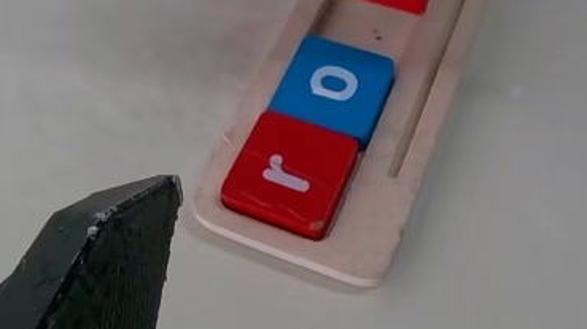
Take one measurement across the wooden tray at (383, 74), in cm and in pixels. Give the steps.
Actual span ~ 6.3 cm
Opposite edges: (279, 35), (451, 101)
Span in the image = sqrt((451 - 279)**2 + (101 - 35)**2) = 184 px
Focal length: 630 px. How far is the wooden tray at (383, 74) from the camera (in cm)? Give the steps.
Distance = focal length * actual span / span in the image = 630 * 6.3 / 184 = 21.6 cm
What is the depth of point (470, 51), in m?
0.214
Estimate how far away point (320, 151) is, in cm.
18.5
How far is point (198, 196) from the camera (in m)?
0.184
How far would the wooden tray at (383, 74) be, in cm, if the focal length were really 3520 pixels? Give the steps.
Distance = focal length * actual span / span in the image = 3520 * 6.3 / 184 = 120.5 cm
